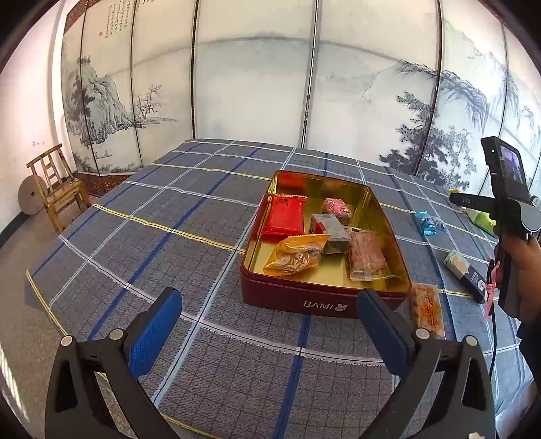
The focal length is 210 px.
<question>How much farther off is the surface at 344,178 than the surface at 160,183 in mm? Number only.</question>
<answer>77</answer>
<question>Give me the depth of the surface at 234,207. Report lengths in mm. Number only.</question>
<answer>346</answer>
<question>How far away from the viewer does the surface at 337,301 sit in mm? Number only.</question>
<answer>180</answer>
<question>How far into the scene is the surface at 208,216, counting from the camera in mm? Number only.</question>
<answer>321</answer>
<question>Which one's nearer, the surface at 318,385 or the surface at 144,124?</question>
<answer>surface at 318,385</answer>
